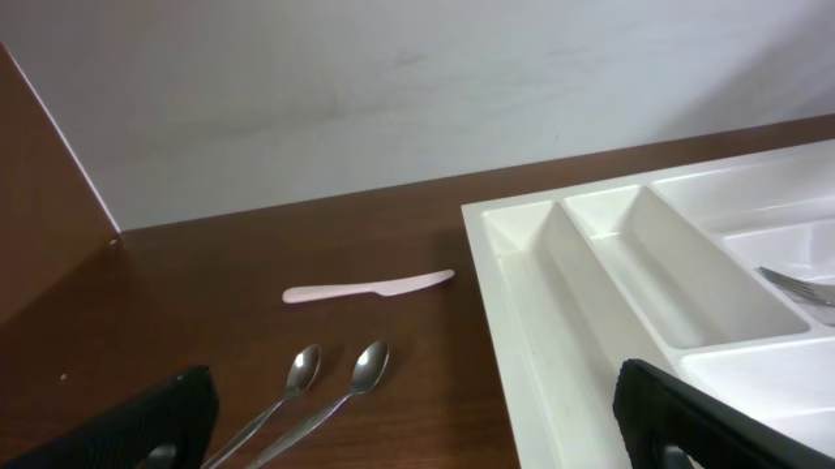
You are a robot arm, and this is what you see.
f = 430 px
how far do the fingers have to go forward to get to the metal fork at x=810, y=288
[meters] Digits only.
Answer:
0.19
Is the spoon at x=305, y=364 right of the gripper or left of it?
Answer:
left
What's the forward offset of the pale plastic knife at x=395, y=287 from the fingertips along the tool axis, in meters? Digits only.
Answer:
0.28
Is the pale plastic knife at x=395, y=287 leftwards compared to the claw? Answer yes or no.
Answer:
yes
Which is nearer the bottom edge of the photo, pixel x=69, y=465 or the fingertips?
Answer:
pixel x=69, y=465
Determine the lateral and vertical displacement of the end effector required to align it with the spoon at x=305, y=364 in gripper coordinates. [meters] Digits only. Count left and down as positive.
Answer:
[0.09, 0.17]
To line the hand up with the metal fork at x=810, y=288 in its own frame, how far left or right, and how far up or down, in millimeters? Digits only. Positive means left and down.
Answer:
[-291, 100]
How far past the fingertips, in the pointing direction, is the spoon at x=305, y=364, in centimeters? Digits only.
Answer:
18
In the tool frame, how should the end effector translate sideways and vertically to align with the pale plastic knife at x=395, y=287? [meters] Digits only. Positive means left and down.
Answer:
[0.02, 0.15]
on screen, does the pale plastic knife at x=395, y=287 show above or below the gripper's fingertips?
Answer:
above
